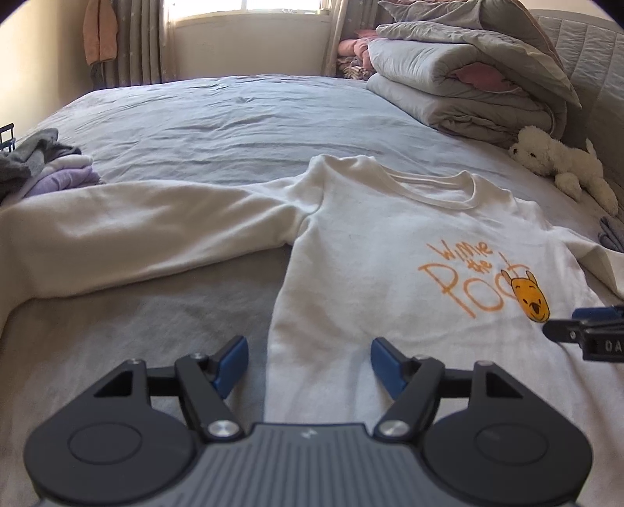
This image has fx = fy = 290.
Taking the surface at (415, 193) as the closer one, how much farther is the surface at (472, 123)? 0.277 metres
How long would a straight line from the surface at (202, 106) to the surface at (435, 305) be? 0.704 metres
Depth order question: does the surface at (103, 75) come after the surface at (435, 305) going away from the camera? yes
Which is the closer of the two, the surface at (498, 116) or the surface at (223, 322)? the surface at (223, 322)
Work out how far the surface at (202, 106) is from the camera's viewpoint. 0.606 metres
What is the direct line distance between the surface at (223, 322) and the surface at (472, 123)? 0.740 metres
